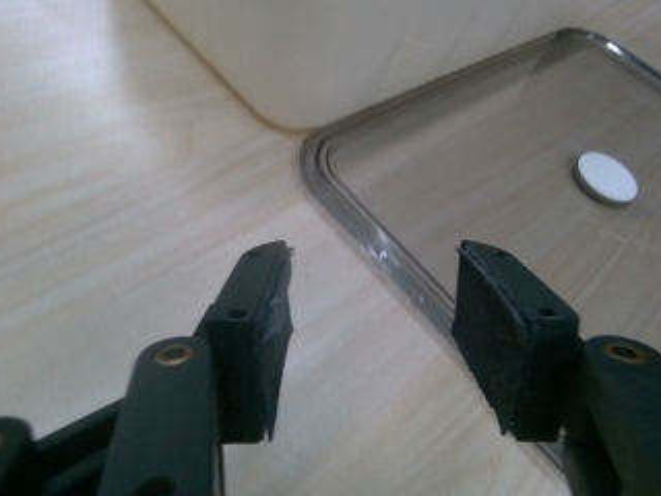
checking depth order, the disc located at (604, 174) or the spot at (195, 263) nearer the camera? Use a full sentence.
In the comparison between the disc located at (604, 174) and the spot at (195, 263), the closer to the camera is the spot at (195, 263).
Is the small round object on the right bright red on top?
No, the top of the small round object is white rather than red.
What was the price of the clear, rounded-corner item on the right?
The price of that item cannot be determined from the photo.
Judging from the image, how far is the disc located at (604, 174) from the spot at (141, 203)? A rough figure will do. Use a full sentence.
As the crow flies, the disc located at (604, 174) to the spot at (141, 203) is 24 cm.
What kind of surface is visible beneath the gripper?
The surface is pale, with a light wood-grain pattern.
Would you say the spot at (73, 271) is behind the spot at (560, 73), depth-wise, from the camera's view?
No.
Check the photo: how much farther is the spot at (478, 127) than the spot at (9, 211)? A rough figure will do. Use a full sentence.
The difference in camera distance, the spot at (478, 127) minus the spot at (9, 211), is 9 cm.
